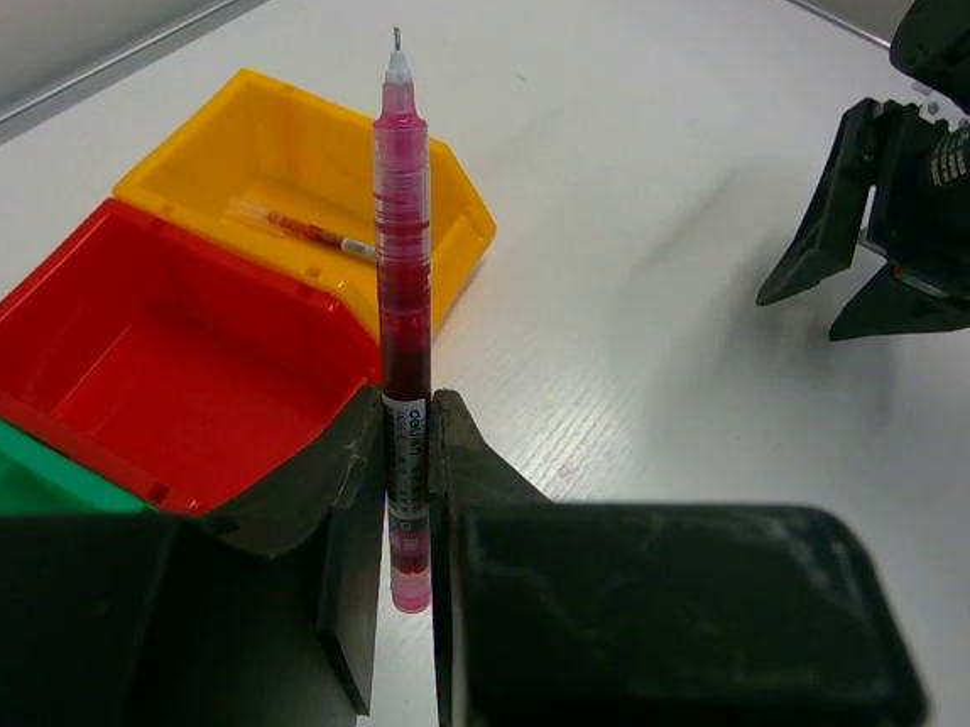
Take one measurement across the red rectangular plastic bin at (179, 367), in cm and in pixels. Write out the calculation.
Actual size ~ 11.8 cm
Edges: (97, 473), (223, 251)
Size in pixels = sqrt((223 - 97)**2 + (473 - 251)**2) = 255 px
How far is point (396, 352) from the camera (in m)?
0.121
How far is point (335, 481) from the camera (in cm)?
9.3
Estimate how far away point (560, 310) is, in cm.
41.6
